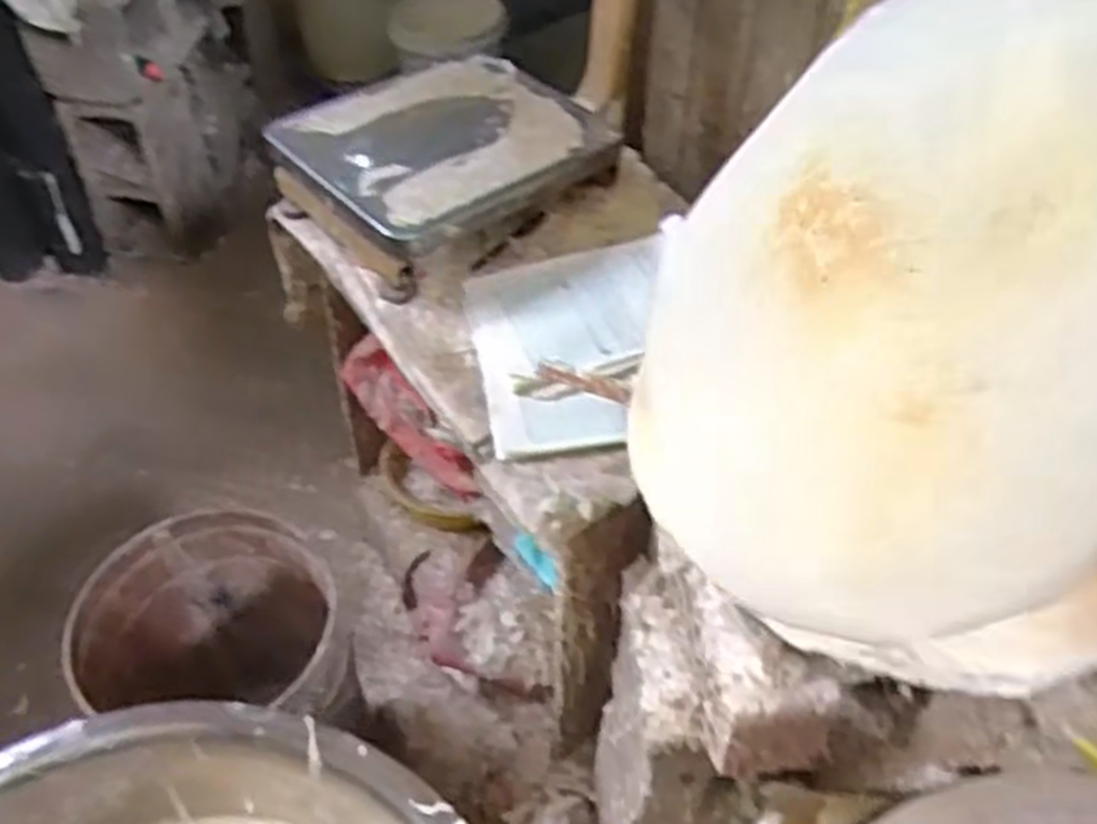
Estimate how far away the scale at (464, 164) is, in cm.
117.3
